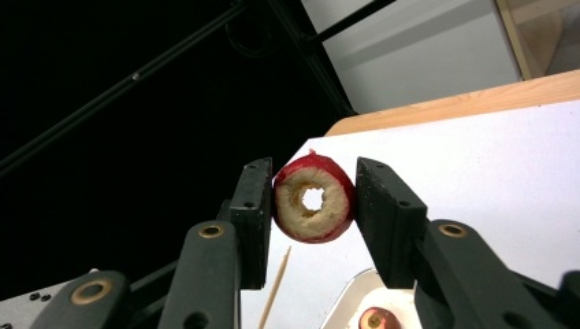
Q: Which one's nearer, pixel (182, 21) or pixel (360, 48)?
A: pixel (182, 21)
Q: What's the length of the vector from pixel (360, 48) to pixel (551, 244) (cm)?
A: 159
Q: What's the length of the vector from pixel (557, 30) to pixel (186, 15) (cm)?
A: 146
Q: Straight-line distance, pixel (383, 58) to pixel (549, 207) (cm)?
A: 151
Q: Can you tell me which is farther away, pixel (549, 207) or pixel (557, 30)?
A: pixel (557, 30)
